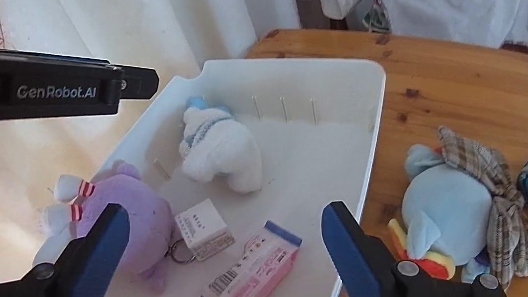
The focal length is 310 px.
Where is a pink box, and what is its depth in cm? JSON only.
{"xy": [252, 271], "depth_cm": 22.9}
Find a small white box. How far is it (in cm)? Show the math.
Location: (205, 229)
Edges: (183, 241), (223, 220)
Apparent size = √((223 - 183)² + (241 - 220)²) = 45 px
Actual size ≈ 4.0 cm
Depth = focal length × actual size / apparent size = 310 × 4.0 / 45 = 27.6 cm
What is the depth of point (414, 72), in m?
0.361
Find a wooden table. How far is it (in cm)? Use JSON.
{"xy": [471, 82], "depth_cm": 30.9}
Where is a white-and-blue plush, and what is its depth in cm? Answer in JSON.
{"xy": [220, 152], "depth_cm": 27.8}
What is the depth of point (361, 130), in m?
0.319
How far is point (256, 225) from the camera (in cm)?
28.1
